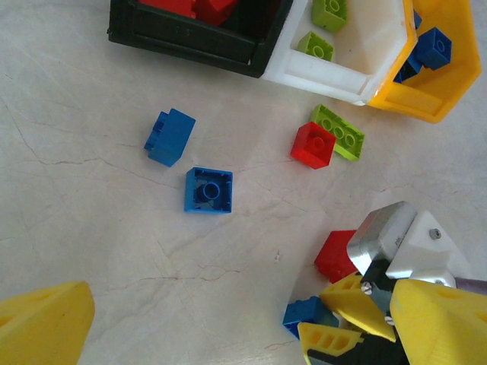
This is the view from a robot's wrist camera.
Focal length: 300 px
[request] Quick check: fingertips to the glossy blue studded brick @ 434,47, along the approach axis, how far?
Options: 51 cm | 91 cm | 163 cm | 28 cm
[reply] 28 cm
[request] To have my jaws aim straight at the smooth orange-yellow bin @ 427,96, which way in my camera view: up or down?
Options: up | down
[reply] up
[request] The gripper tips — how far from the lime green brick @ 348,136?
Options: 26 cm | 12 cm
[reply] 26 cm
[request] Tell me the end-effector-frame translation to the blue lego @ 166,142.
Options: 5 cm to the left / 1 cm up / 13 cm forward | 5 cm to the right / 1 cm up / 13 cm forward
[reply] 5 cm to the left / 1 cm up / 13 cm forward
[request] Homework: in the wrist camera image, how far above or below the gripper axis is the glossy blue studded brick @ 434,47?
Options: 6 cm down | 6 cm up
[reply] 6 cm up
